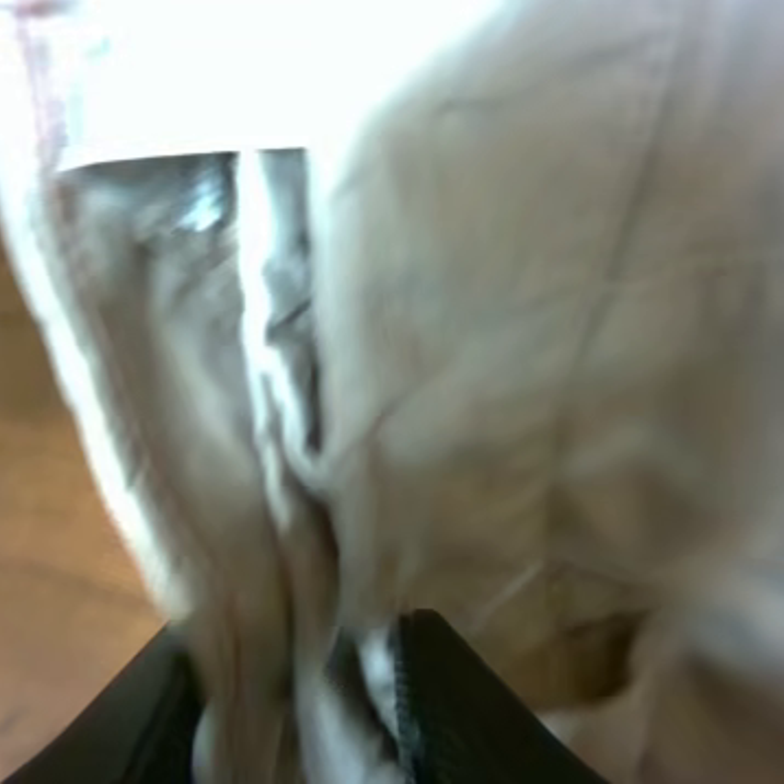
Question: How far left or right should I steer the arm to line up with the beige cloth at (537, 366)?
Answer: Right by 63 millimetres.

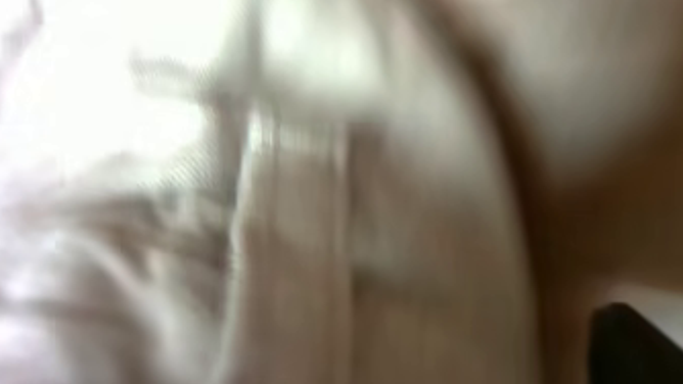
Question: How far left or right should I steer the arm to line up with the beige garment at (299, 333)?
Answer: Left by 22 millimetres.

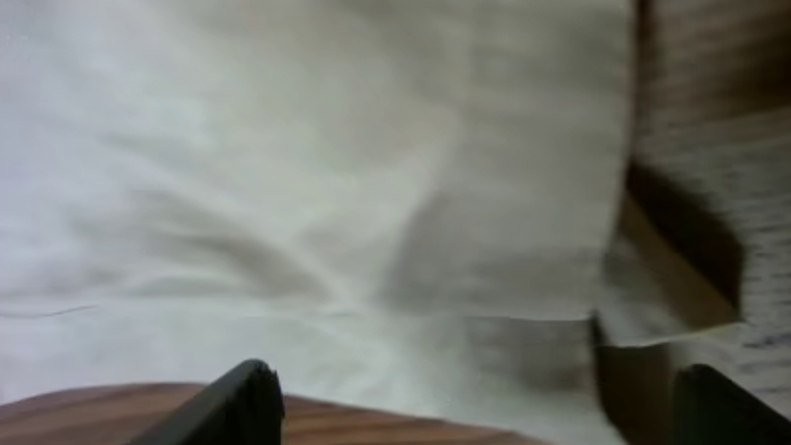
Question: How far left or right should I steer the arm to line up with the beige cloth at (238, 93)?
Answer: Left by 59 millimetres.

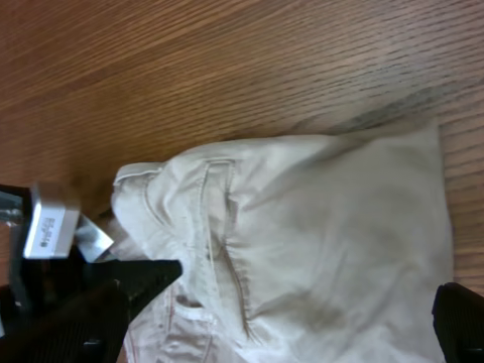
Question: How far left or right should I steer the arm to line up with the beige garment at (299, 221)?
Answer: Right by 14 millimetres.

